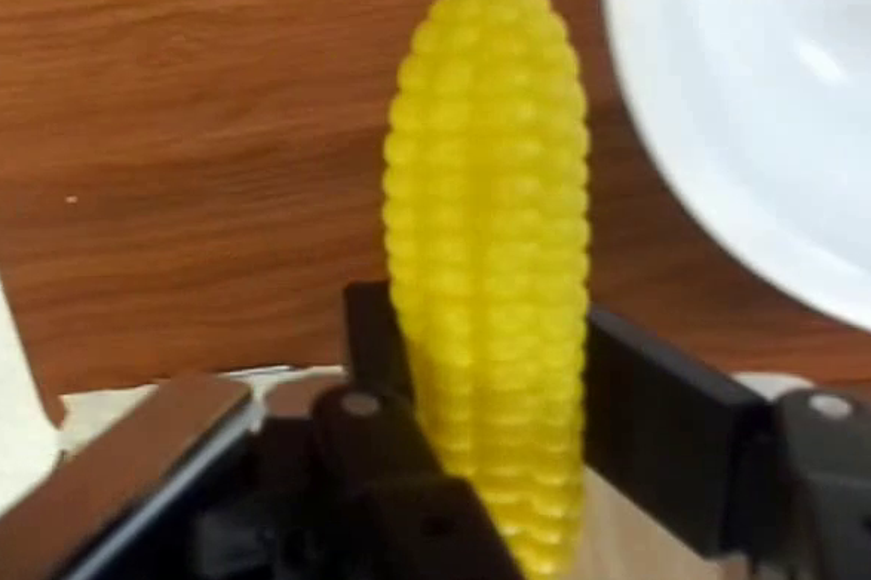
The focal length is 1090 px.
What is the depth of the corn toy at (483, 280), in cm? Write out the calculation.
Physical span ≈ 2.8 cm
Opposite edges: (389, 278), (588, 284)
Span in pixels = √((588 − 389)² + (284 − 278)²) = 199 px
Distance = focal length × physical span ÷ span in pixels = 1090 × 2.8 ÷ 199 = 15.3 cm
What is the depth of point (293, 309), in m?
0.372
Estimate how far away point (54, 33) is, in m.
0.338
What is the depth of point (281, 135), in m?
0.343
